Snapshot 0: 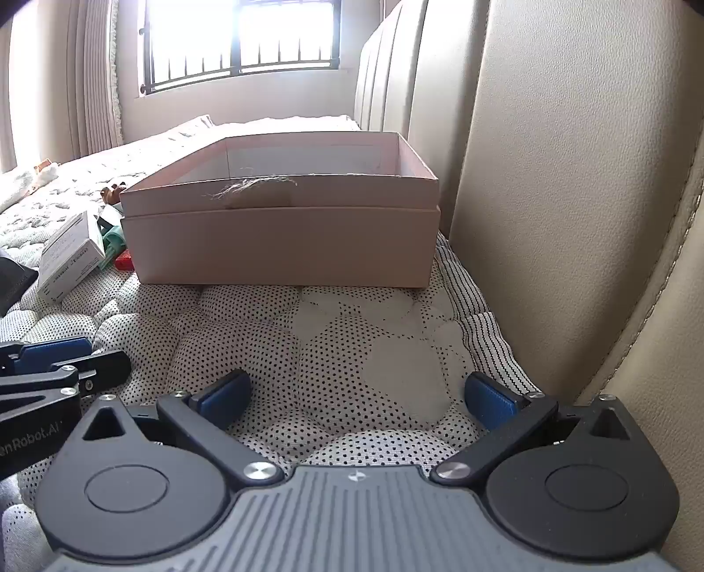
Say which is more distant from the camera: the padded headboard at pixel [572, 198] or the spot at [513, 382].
the spot at [513, 382]

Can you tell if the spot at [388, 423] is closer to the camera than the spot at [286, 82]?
yes

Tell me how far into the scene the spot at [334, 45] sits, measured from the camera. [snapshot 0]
66.3 inches

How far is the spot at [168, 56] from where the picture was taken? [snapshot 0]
61.1 inches

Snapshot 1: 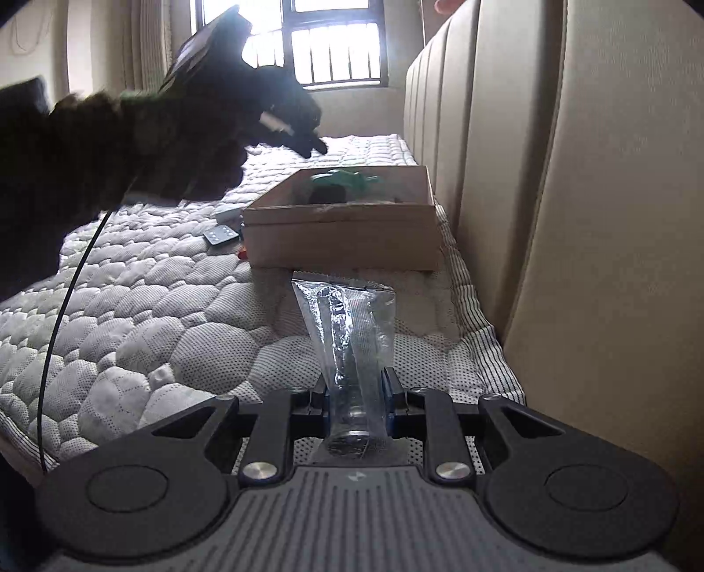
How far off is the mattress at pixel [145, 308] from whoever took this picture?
12.1 inches

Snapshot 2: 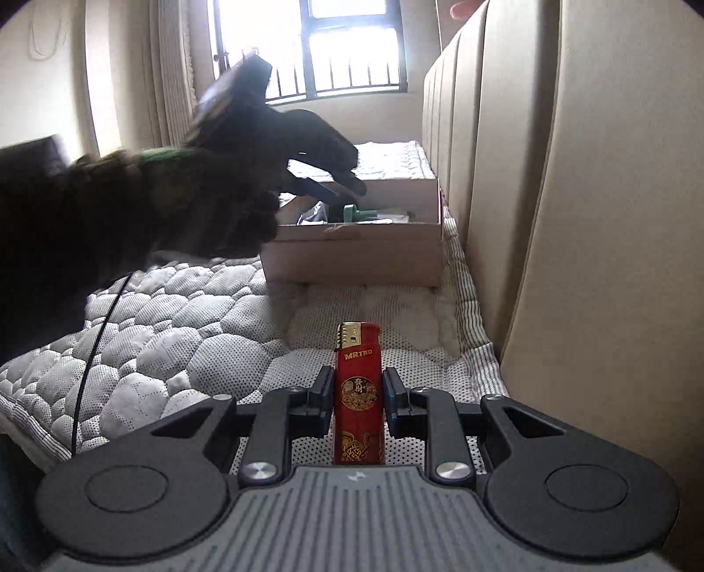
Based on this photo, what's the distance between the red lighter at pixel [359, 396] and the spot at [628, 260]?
4.5 inches

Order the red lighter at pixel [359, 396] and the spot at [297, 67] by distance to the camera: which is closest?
the red lighter at pixel [359, 396]

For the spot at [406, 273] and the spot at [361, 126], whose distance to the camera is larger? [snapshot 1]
the spot at [361, 126]

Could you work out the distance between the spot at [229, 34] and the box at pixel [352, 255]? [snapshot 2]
105.8 inches

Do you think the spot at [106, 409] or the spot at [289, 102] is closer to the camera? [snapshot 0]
the spot at [106, 409]

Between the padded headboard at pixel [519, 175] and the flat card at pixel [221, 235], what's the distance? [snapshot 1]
15.9 inches

